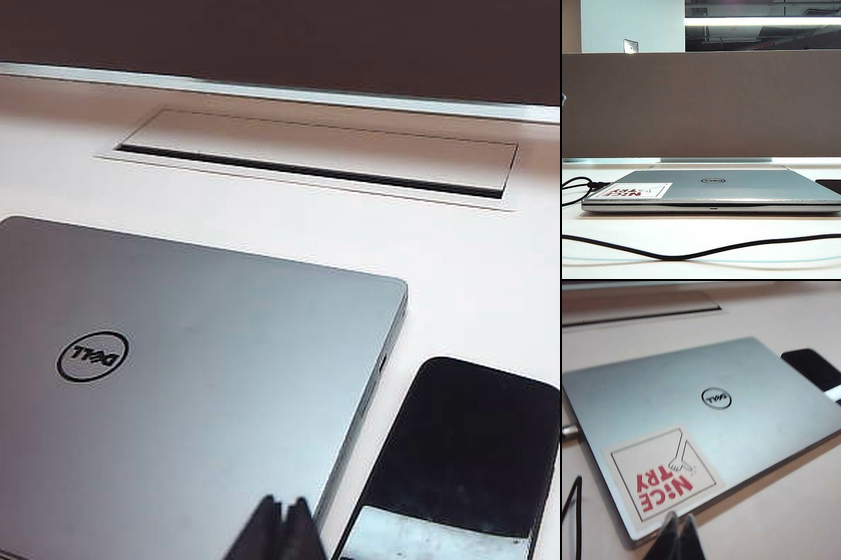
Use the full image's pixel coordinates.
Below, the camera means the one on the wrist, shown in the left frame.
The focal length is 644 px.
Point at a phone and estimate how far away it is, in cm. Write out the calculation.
Location: (457, 482)
Endpoints: (369, 478), (540, 521)
Size in pixels = sqrt((540 - 369)^2 + (521 - 478)^2) = 176 px
Actual size: about 8.0 cm
Depth = focal length * actual size / size in pixels = 644 * 8.0 / 176 = 29.3 cm
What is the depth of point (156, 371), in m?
0.366
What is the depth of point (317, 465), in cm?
31.1
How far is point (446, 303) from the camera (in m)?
0.424
